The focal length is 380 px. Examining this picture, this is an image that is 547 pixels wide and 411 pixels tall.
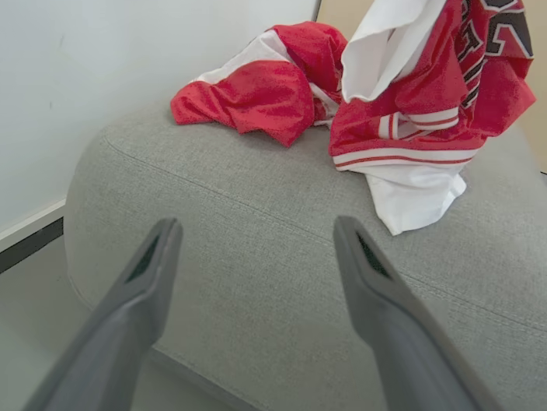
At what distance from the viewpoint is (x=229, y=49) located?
1.026 meters

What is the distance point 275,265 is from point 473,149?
200 mm

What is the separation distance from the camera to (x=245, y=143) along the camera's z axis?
15.56 inches

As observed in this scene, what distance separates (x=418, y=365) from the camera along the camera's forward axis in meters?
0.066

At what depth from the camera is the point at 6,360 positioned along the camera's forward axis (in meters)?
0.490

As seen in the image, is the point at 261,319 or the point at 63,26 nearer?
the point at 261,319

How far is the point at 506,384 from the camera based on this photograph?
305 mm

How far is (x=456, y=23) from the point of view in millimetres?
277

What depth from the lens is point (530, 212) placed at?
0.395 meters

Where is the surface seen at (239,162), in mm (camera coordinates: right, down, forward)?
(-34, -43, 376)

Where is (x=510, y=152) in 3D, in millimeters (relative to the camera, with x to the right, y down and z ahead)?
(305, -69, 503)

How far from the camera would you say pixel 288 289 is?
1.104 ft

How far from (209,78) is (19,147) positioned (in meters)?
0.335

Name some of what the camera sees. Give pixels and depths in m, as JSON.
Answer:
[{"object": "jersey", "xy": [436, 73], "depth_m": 0.297}, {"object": "seat", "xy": [296, 252], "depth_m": 0.336}]

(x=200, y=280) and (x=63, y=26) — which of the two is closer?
(x=200, y=280)

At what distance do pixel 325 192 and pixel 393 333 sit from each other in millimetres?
290

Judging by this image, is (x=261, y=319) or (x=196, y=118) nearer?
(x=261, y=319)

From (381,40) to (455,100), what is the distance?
82 mm
